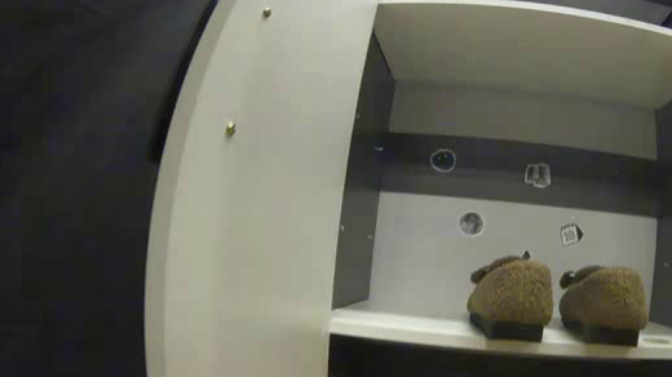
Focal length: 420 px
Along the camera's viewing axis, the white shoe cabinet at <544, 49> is 57 cm out.
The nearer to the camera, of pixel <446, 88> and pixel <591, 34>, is pixel <591, 34>.
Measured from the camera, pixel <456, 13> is 54 cm away.
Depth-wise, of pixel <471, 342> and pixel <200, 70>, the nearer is pixel <200, 70>.
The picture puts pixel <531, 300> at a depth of 34 cm.
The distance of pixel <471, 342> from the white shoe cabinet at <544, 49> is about 52 cm.
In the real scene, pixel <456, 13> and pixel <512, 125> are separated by 28 cm, point to point.
